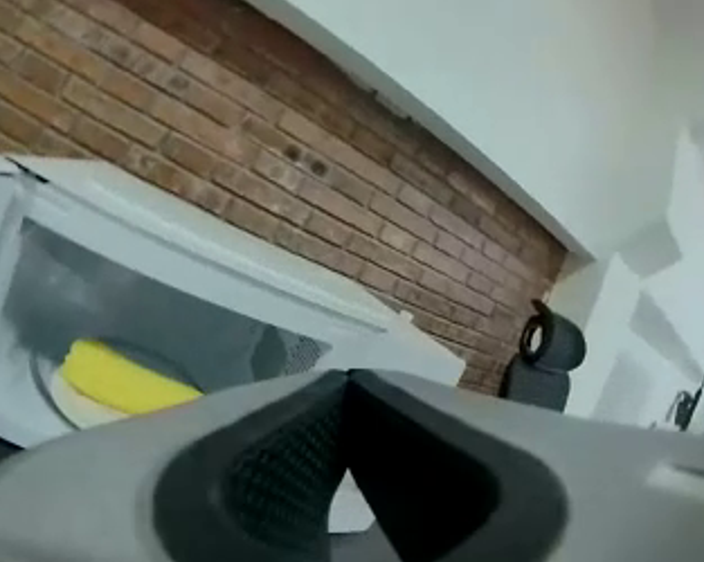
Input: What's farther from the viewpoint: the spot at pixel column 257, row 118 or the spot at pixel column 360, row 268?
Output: The spot at pixel column 360, row 268
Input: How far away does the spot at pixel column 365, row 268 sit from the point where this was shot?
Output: 88.6 centimeters
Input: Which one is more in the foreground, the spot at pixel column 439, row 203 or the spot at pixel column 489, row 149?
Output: The spot at pixel column 489, row 149
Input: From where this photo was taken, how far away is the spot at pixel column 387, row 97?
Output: 72.6 centimeters
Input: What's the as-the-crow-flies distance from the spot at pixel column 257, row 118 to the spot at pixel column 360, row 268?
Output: 44.9 centimeters
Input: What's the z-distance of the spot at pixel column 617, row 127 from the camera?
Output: 105.6 centimeters
